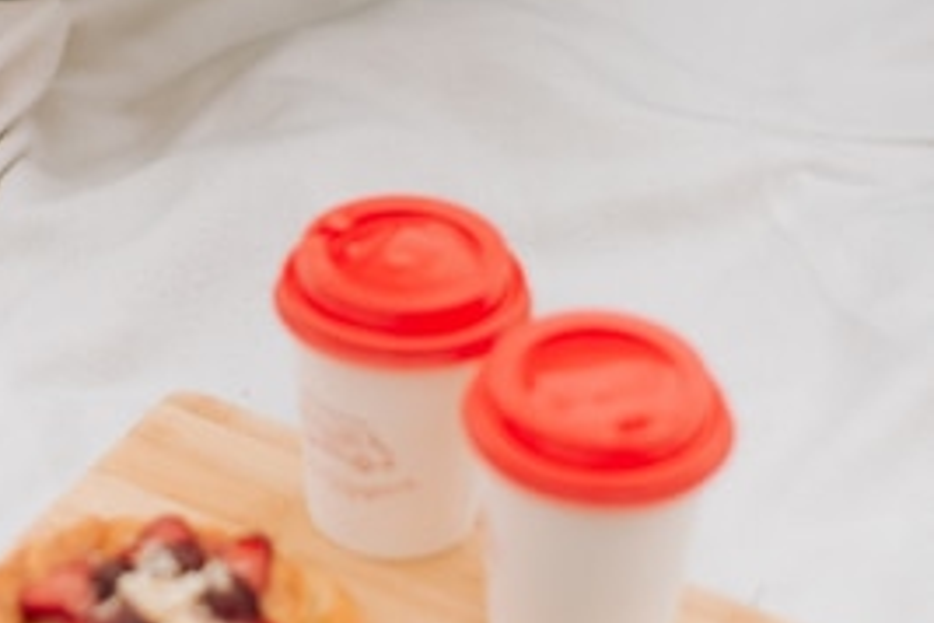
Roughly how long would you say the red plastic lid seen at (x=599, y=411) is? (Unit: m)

around 0.084 metres

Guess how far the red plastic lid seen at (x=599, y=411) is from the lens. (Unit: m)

1.120 metres from the camera.

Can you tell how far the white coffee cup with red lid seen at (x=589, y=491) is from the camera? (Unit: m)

It's roughly 1.102 metres from the lens.

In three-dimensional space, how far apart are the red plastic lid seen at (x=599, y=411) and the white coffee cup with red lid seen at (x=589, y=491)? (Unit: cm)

Approximately 2.9 centimetres.

